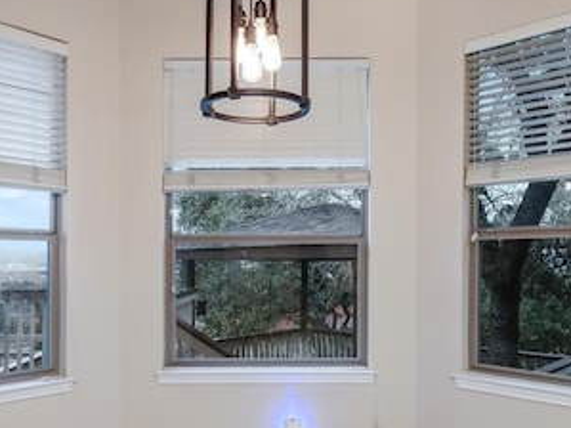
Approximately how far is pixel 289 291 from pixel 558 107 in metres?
1.75

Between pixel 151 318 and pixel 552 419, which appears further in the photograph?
pixel 151 318

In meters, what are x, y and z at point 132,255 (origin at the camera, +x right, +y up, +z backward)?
(-0.91, -0.25, -3.24)

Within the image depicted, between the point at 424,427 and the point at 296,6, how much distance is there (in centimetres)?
256

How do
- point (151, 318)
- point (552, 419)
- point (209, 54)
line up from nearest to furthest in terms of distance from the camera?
point (209, 54) < point (552, 419) < point (151, 318)

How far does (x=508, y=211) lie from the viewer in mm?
3026

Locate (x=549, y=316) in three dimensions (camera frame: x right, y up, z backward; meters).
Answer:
(1.37, -0.54, -2.89)

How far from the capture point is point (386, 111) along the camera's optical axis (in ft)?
10.9

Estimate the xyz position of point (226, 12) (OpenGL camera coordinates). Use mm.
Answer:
(-348, 1158, -3310)

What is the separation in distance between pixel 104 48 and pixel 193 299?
155cm

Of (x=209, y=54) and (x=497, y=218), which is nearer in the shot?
(x=209, y=54)

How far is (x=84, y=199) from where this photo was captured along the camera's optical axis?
3117 mm

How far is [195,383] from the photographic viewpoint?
3199mm

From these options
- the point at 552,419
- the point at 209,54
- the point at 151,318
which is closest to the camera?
the point at 209,54

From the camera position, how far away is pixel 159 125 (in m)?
3.30

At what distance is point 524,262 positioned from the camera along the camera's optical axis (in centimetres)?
298

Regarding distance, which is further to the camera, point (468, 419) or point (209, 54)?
point (468, 419)

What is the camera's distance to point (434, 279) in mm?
3179

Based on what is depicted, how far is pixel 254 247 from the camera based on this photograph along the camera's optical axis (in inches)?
132

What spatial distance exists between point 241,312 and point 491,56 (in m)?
2.02

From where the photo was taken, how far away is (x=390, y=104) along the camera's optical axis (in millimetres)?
3323

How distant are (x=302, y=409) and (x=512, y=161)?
1.81 metres

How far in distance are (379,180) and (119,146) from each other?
154 centimetres
